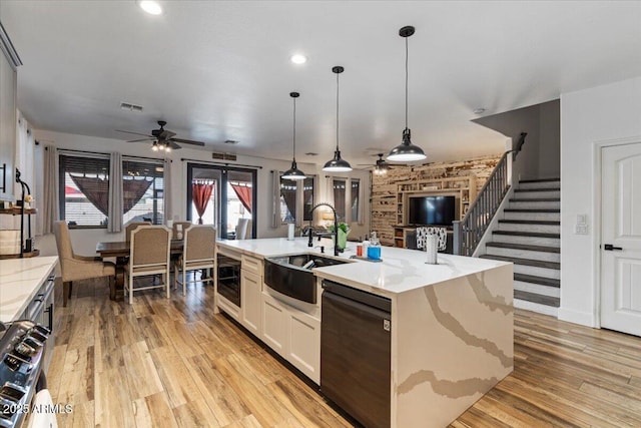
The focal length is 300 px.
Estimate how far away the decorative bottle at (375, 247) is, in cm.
257.4
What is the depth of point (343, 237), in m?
3.020
